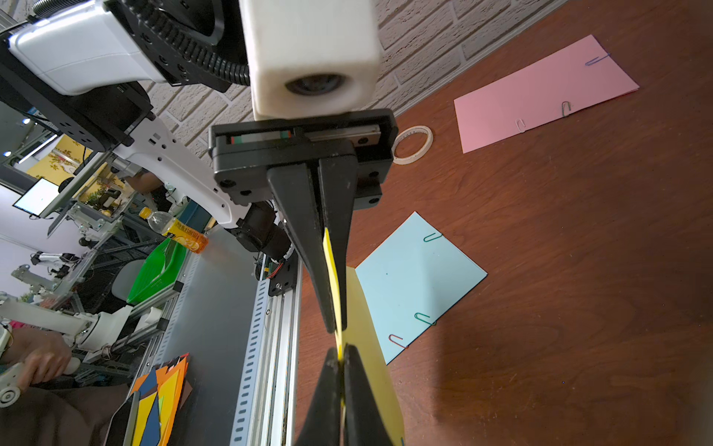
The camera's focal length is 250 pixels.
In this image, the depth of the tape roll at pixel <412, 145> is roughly 50.7 centimeters.
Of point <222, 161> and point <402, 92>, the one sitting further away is point <402, 92>.
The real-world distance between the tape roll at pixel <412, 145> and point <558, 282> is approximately 32.9 centimeters.
